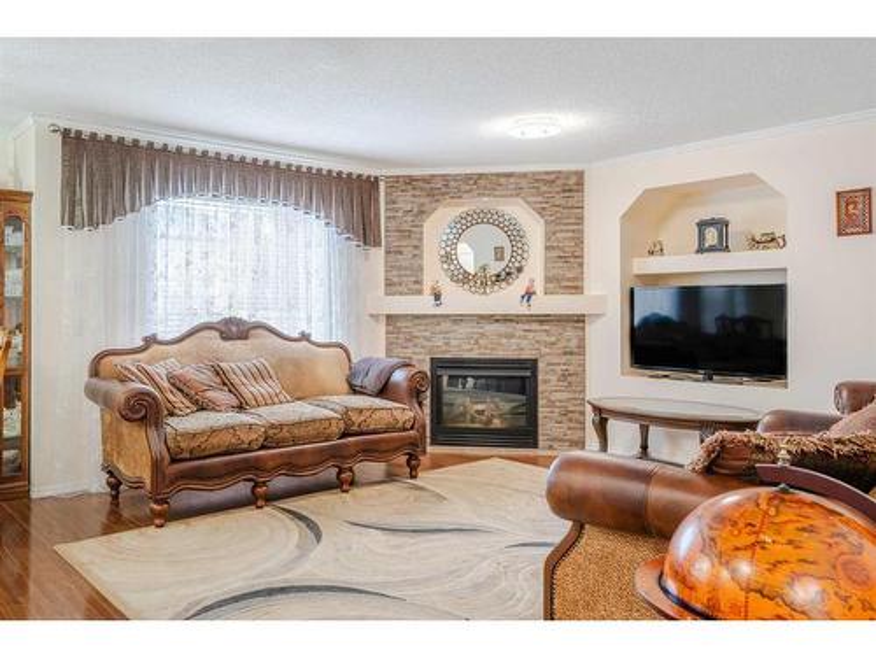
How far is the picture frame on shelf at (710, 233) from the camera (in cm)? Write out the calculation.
Endpoints: (712, 216), (712, 252)
Physical span ≈ 27.1 cm
Apparent span = 252 − 216 = 36 px
Focal length ≈ 690 px
Distance from the camera = focal length × physical span ÷ apparent span = 690 × 27.1 ÷ 36 = 519.4 cm
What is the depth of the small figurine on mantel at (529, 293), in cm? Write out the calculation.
Endpoints: (533, 279), (524, 306)
Physical span ≈ 24.1 cm
Apparent span = √((533 − 524)² + (306 − 279)²) = 28 px
Distance from the camera = focal length × physical span ÷ apparent span = 690 × 24.1 ÷ 28 = 593.9 cm
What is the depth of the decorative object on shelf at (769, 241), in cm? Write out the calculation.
Endpoints: (747, 242), (786, 239)
Physical span ≈ 27.8 cm
Apparent span = √((786 − 747)² + (242 − 239)²) = 39 px
Distance from the camera = focal length × physical span ÷ apparent span = 690 × 27.8 ÷ 39 = 491.8 cm
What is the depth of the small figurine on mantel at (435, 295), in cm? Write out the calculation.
Endpoints: (436, 281), (436, 307)
Physical span ≈ 22.2 cm
Apparent span = 307 − 281 = 26 px
Distance from the camera = focal length × physical span ÷ apparent span = 690 × 22.2 ÷ 26 = 589.2 cm
